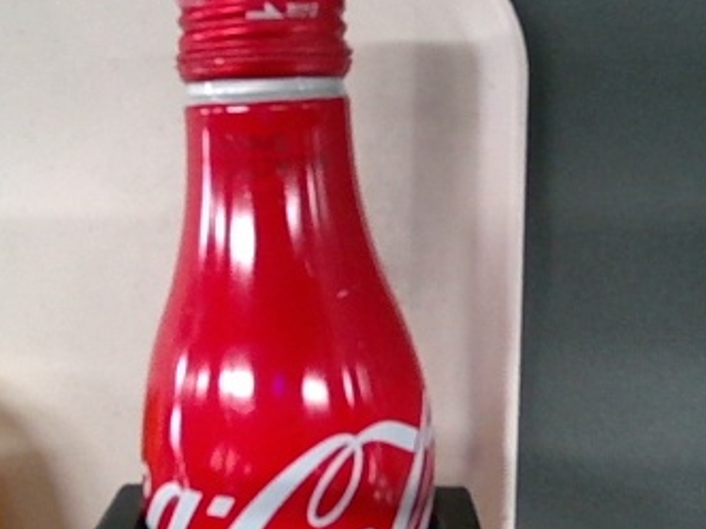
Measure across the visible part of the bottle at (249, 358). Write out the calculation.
Physical size ≈ 4.3 cm
Edge pixels: (152, 358), (416, 358)
Size in pixels = 416 − 152 = 264 px
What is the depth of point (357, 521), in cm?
12.4
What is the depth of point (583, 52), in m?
0.19
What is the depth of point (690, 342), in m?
0.19
